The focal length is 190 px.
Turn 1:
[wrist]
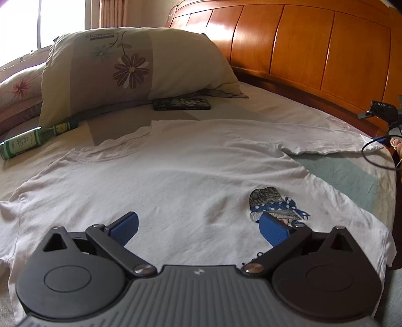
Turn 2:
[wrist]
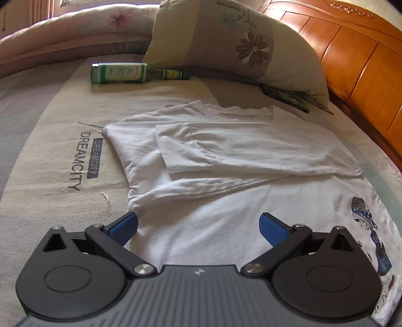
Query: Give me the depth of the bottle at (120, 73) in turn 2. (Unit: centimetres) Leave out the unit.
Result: 35.0
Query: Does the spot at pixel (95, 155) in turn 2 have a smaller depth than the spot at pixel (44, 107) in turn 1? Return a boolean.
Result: true
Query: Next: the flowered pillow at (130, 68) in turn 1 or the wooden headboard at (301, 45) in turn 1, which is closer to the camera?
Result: flowered pillow
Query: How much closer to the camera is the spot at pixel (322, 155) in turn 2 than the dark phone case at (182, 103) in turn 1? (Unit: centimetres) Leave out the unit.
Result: 21.4
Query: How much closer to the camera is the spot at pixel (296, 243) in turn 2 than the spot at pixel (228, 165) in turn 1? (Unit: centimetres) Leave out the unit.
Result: 21.0
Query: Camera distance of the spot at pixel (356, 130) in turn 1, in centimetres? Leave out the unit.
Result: 46.3
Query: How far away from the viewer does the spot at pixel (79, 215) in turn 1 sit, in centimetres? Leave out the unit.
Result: 19.5
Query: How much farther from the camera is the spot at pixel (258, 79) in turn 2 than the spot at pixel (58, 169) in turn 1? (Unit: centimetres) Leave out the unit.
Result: 23.1
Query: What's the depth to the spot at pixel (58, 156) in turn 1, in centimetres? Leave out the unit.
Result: 30.0
